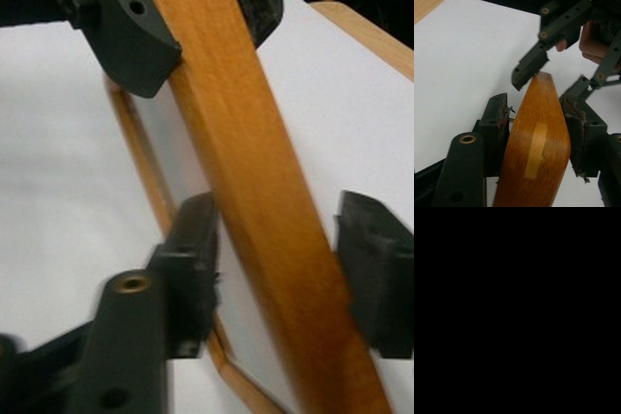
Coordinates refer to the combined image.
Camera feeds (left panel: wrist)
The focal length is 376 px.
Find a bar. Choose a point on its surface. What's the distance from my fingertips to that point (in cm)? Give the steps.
Where the fingertips would meet: pixel (270, 228), depth ≈ 11.2 cm
Bar: pixel (238, 130), depth ≈ 8.9 cm
Forward = object depth - fingertip depth = 8.9 - 11.2 = -2.3 cm
Right of the fingertips ≈ -0.9 cm
Down from the fingertips ≈ -2.5 cm
Straight-line distance = √(forward² + right² + down²) = √((-2.3)² + (-0.9)² + (-2.5)²) = 3.5 cm
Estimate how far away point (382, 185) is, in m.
0.299
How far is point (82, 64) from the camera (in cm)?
38.9
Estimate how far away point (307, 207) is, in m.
0.093
